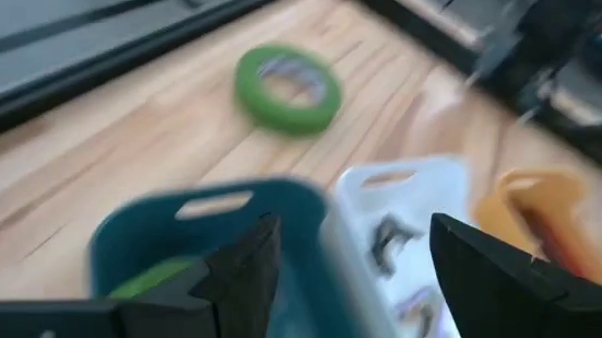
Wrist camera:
How much should the hand move in the plane perpendicular to the gripper's axis to point right at the green tape roll at 269,59?
Left 0.077 meters and up 0.037 meters
How far ahead of your fingertips is the green tape roll at 269,59, counting only the way the gripper faces?
0.326 meters
